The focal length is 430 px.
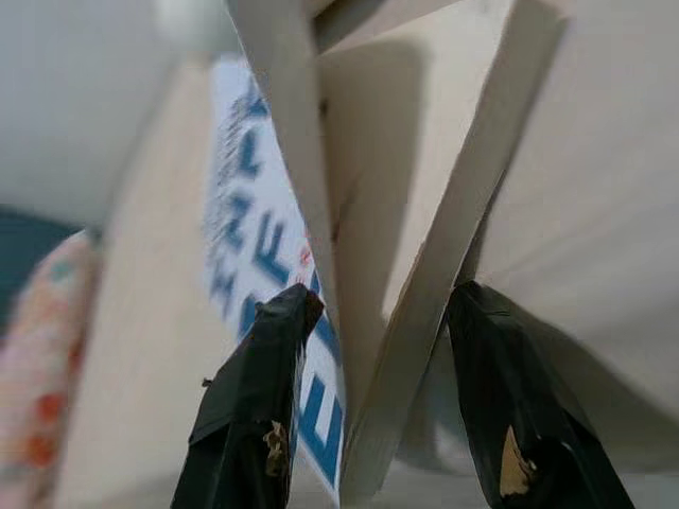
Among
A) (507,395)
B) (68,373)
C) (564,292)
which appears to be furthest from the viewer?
(68,373)

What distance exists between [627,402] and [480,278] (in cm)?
3.9

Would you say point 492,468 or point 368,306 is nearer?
point 492,468

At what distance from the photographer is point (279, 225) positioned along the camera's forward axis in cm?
16.9

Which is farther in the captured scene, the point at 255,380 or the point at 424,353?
the point at 424,353

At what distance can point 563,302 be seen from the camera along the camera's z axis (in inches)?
3.71

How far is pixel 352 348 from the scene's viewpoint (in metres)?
0.11

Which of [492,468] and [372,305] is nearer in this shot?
[492,468]

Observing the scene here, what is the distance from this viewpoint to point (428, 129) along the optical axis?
0.351 ft

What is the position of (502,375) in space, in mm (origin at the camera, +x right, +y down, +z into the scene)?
(28, 21, 74)

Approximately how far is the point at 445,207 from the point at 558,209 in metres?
0.03

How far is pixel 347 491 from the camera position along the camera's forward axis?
10.6 cm

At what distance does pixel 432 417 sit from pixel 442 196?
0.06 meters

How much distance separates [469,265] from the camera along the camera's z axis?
0.355 ft

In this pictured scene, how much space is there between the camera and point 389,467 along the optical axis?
0.12 m

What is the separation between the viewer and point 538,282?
0.329ft

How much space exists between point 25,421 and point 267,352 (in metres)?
1.02

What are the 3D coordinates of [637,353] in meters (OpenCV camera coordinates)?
(0.056, 0.019, 0.081)

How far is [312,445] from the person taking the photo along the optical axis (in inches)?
4.47

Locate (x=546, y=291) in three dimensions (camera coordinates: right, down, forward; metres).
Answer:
(0.048, 0.009, 0.098)

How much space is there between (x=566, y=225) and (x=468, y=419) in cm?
4.8

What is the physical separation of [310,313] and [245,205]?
0.362 feet

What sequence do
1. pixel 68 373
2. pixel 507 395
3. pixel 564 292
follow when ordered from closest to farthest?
pixel 507 395, pixel 564 292, pixel 68 373
